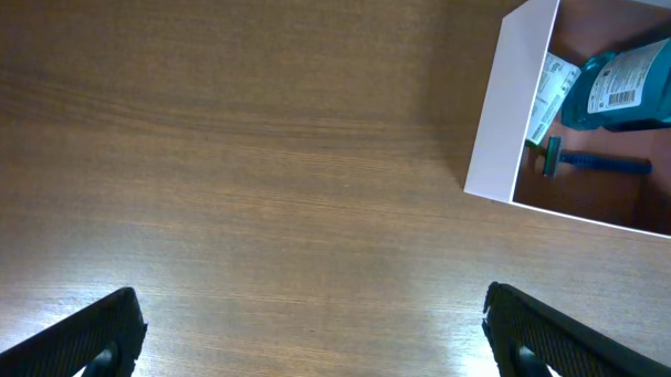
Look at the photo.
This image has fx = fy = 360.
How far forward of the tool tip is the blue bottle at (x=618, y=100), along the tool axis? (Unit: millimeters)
239 millimeters from the fingertips.

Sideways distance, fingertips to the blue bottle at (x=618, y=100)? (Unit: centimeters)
Estimate: 26.2 centimeters to the right.

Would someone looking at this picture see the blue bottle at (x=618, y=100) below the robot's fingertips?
No.

